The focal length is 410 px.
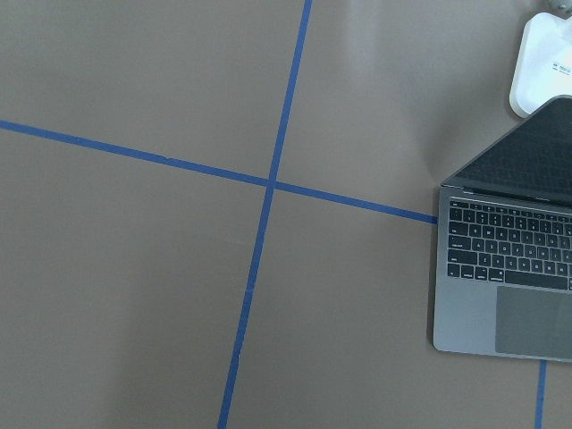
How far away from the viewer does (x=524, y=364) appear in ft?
1.772

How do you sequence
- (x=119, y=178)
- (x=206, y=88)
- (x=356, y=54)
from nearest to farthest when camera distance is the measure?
(x=119, y=178) → (x=206, y=88) → (x=356, y=54)

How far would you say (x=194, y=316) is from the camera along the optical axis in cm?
49.1

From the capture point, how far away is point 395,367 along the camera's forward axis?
0.516 metres

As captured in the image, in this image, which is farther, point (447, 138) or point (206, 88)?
point (447, 138)

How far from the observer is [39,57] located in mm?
513

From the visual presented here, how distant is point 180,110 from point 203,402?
356 millimetres

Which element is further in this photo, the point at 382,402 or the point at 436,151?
the point at 436,151

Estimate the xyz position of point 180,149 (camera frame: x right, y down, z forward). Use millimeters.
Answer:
(-132, -83, 520)

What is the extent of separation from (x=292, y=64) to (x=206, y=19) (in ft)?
0.426

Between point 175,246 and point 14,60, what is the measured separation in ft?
0.998

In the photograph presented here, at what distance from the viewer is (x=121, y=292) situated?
484mm

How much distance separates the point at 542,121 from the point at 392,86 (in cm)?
22.3

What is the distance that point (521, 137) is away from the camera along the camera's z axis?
0.426m

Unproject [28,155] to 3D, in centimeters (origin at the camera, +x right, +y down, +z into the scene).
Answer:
(-30.7, -7.2, 49.3)

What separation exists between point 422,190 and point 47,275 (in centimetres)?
47.6

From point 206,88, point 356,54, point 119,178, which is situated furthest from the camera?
point 356,54

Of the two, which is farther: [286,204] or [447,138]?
[447,138]

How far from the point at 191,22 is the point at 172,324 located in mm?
389

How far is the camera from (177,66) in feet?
1.761

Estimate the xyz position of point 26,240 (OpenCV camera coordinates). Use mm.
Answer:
(-300, 29, 478)

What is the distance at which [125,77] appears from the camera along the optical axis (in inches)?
20.66

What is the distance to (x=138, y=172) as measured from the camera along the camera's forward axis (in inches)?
20.02
